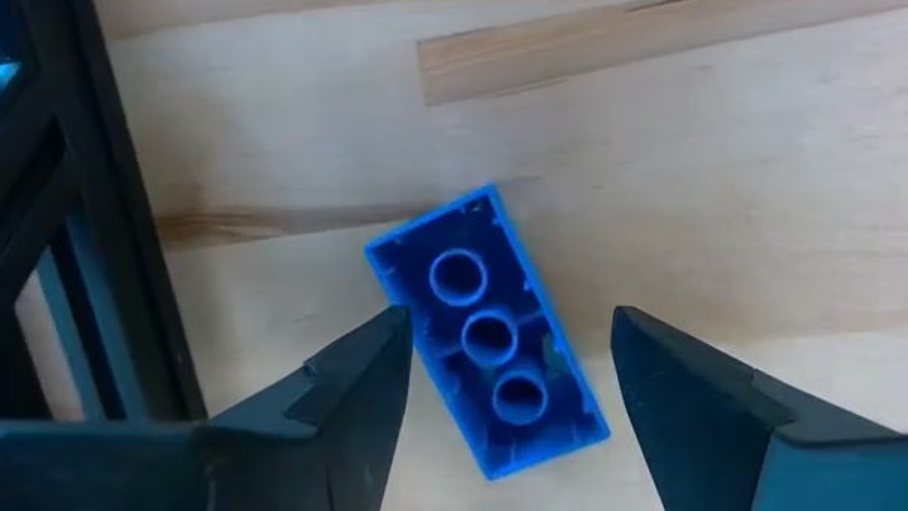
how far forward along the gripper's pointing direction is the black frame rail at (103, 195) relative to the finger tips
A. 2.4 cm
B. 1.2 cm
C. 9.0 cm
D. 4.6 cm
A. 2.4 cm
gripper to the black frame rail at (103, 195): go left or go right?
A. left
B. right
A. left
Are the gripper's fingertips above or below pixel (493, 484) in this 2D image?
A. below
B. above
B. above
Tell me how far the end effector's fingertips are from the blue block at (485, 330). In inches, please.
0.4 in
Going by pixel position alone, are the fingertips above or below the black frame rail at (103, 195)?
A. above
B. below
B. below
